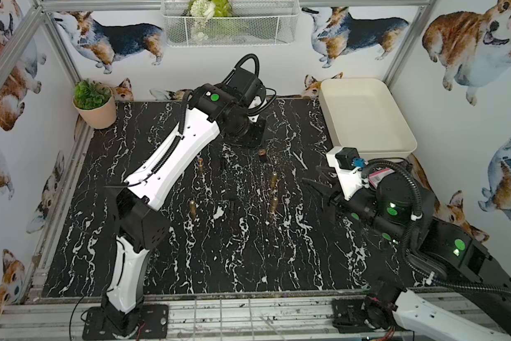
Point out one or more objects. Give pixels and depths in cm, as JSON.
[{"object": "artificial fern with flower", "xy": [212, 3], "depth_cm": 83.2}, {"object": "aluminium front rail", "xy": [43, 325], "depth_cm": 76.4}, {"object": "potted green plant", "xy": [94, 100], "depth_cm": 105.5}]
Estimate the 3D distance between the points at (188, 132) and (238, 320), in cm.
53.1
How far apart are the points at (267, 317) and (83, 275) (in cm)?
49.2
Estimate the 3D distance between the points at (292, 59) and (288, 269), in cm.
70.8
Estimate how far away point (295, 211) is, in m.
0.94
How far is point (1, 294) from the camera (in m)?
0.77
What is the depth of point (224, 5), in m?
0.85
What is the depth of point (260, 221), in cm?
91.7
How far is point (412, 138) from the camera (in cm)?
102.4
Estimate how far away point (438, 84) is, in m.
0.95
